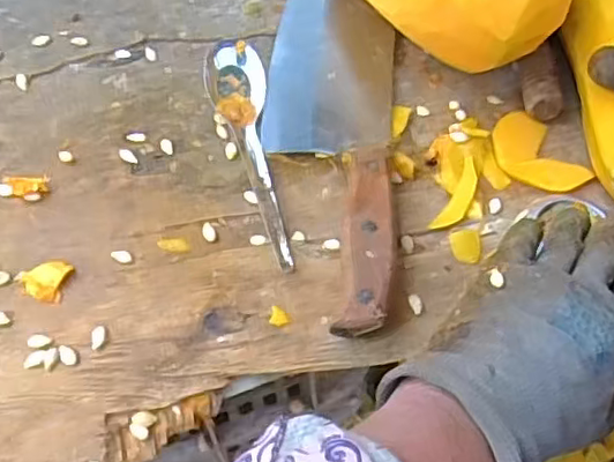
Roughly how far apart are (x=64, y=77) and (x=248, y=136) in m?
0.14

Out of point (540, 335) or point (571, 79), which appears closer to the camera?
point (540, 335)

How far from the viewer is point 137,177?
43.7 centimetres

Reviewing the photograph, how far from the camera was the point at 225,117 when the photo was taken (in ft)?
1.51

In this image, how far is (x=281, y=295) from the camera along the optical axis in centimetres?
39.9

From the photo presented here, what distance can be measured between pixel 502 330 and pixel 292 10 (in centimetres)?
31.4

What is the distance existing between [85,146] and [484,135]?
25.4 cm

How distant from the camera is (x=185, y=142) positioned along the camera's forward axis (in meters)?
0.45

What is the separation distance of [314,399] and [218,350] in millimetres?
105

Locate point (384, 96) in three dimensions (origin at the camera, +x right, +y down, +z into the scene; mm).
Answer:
(53, -91, 473)

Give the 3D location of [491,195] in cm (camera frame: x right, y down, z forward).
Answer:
(11.6, -2.2, 43.9)

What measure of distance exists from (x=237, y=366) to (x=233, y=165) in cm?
13.2

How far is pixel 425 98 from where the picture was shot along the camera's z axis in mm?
485

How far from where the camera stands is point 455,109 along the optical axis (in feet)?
1.56

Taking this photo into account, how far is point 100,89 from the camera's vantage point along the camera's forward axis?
477 mm

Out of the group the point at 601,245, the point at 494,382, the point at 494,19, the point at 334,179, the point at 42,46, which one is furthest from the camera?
the point at 42,46

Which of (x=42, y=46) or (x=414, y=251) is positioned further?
(x=42, y=46)

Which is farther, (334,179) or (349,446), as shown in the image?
(334,179)

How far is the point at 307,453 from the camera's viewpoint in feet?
0.78

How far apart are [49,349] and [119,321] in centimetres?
3.8

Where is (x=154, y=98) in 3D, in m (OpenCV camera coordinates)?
(-0.102, -0.088, 0.473)

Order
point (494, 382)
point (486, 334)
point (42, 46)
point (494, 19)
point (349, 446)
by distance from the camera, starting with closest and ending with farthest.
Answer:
point (349, 446)
point (494, 382)
point (486, 334)
point (494, 19)
point (42, 46)

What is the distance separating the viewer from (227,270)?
40.7cm
